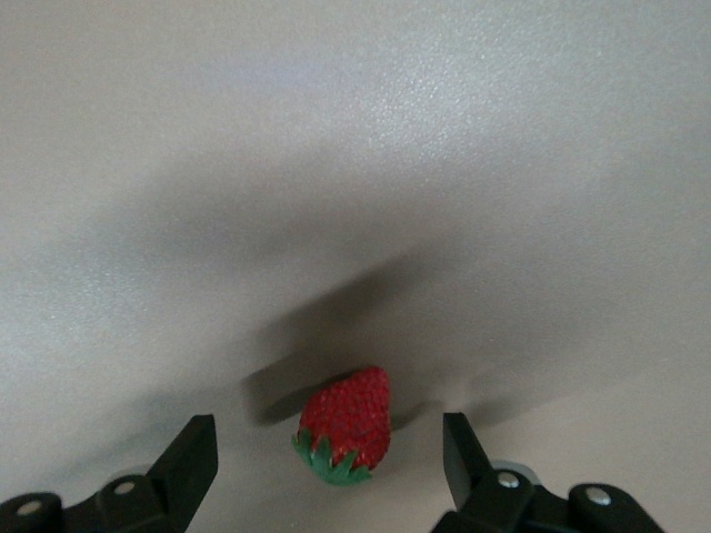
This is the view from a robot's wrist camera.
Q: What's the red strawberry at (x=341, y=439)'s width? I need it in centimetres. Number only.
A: 3.1
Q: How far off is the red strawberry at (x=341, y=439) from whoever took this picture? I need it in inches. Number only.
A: 5.4
